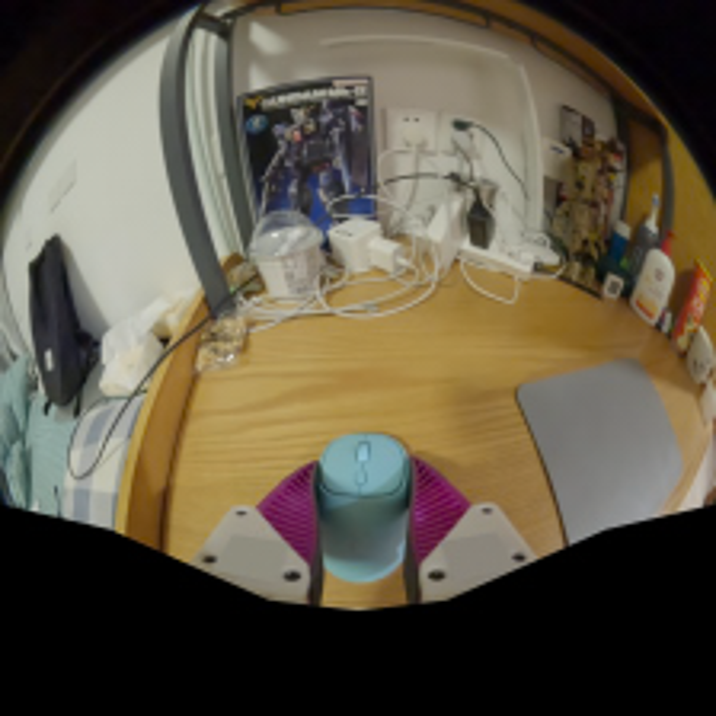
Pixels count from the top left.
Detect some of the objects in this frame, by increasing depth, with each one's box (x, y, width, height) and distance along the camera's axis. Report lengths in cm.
- Gundam model box: [237, 77, 137, 153]; 30.8 cm
- white power adapter: [425, 192, 45, 80]; 33.4 cm
- white wall socket: [387, 109, 51, 41]; 34.4 cm
- white power adapter: [329, 217, 55, 58]; 35.7 cm
- white power adapter: [368, 237, 38, 38]; 35.7 cm
- white wall socket: [438, 112, 48, 48]; 36.0 cm
- white power strip: [457, 240, 77, 41]; 38.2 cm

